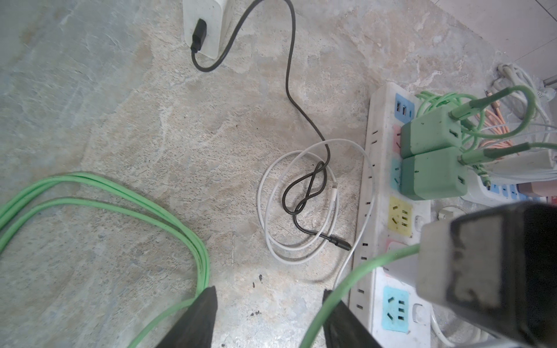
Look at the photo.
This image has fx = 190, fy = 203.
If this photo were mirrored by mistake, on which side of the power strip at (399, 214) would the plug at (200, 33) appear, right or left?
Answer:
right
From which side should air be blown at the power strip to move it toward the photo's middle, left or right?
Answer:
right
